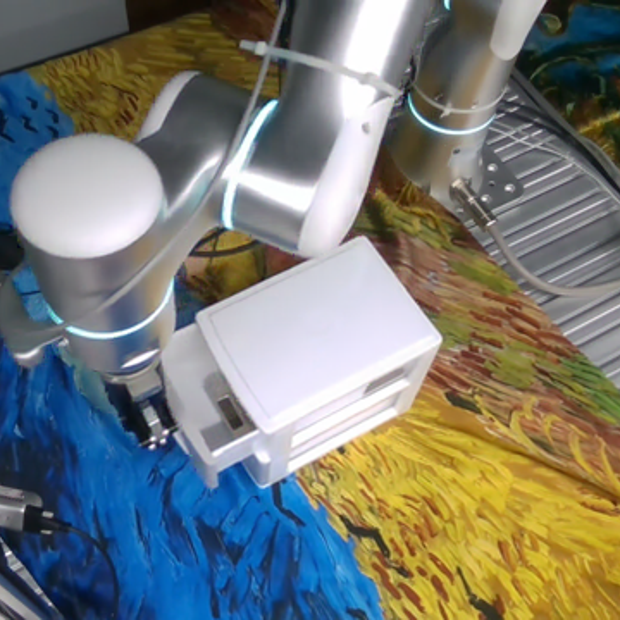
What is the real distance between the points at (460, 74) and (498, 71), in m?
0.047
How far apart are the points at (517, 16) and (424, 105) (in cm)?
20.1
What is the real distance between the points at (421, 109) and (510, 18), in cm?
20.8
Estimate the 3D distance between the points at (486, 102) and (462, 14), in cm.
14.5
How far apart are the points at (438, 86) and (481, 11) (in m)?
0.137
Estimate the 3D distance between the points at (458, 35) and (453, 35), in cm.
0.9
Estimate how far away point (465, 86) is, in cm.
102.1
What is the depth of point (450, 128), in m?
1.089
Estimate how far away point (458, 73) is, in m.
1.008
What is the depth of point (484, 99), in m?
1.042
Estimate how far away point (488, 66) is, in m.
0.989
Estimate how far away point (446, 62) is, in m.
1.009
